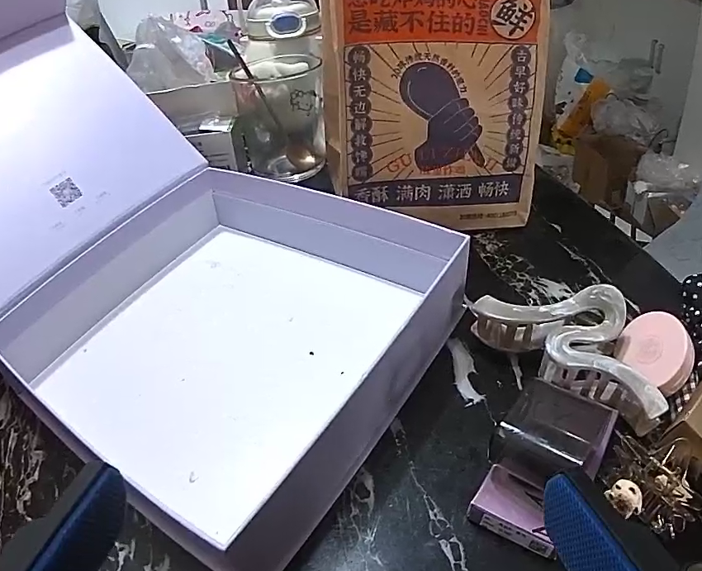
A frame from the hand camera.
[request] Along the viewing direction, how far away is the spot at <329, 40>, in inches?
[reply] 12.3 inches
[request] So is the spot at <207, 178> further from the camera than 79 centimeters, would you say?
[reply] No
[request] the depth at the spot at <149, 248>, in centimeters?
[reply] 36.2 centimeters
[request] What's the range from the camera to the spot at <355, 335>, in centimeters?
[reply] 31.6 centimeters
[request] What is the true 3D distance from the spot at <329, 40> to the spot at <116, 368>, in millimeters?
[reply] 257 millimeters
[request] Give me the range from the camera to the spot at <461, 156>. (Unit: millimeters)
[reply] 357 millimeters
